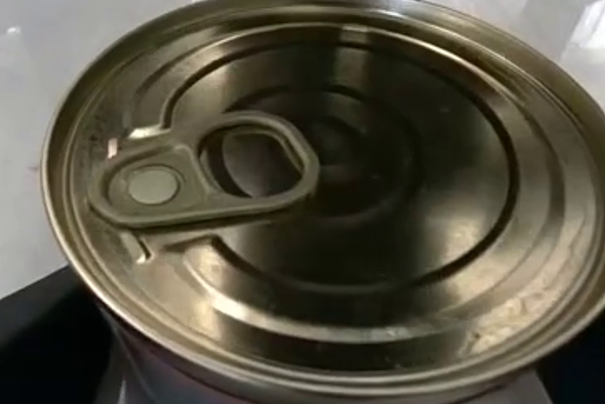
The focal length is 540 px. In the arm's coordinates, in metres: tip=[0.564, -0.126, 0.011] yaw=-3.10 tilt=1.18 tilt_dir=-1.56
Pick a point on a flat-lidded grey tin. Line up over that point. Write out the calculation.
Flat-lidded grey tin: pixel (340, 181)
Where the gripper would land: (319, 273)
Offset right in the image ~ -0.002 m
Offset up in the image ~ -0.010 m, ignoring height (the point only appears above the landing spot because of the viewpoint)
Image right, in the arm's axes = (cos(yaw), sin(yaw)) = (cos(-3.10), sin(-3.10)) = (-0.999, -0.042)
Image up, in the arm's axes = (-sin(yaw), cos(yaw)) = (0.042, -0.999)
Move = offset right * image right + offset up * image up = -0.002 * (-0.999, -0.042) + (-0.010) * (0.042, -0.999) = (0.002, 0.010) m
New position = tip + move = (0.564, -0.126) + (0.002, 0.010) = (0.566, -0.116) m
Length of the move = sqrt(0.002**2 + 0.010**2) = 0.010 m
Already lined up (within 0.02 m)? 0.010 < 0.02, so yes
